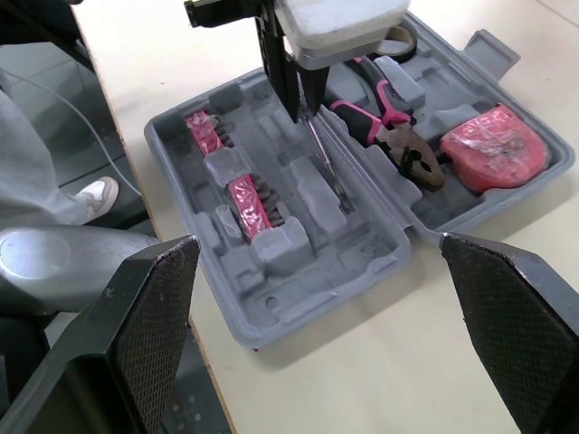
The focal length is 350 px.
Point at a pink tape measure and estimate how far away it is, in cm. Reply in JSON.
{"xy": [493, 149], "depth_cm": 22.9}
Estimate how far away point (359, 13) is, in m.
0.13
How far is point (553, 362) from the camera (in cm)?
6.0
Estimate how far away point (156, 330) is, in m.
0.07
